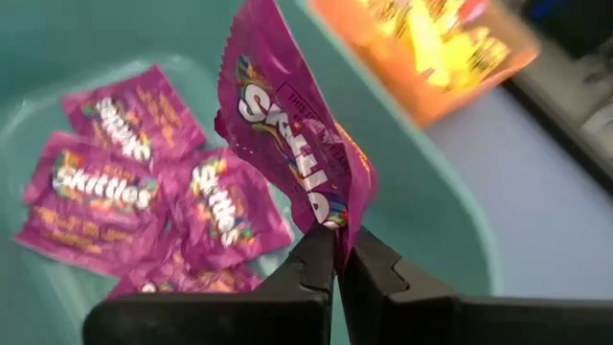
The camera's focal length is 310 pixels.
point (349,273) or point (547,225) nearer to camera point (349,273)
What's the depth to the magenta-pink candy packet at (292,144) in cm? 9.3
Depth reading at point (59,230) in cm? 17.9
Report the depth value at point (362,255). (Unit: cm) 7.6
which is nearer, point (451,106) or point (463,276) point (463,276)
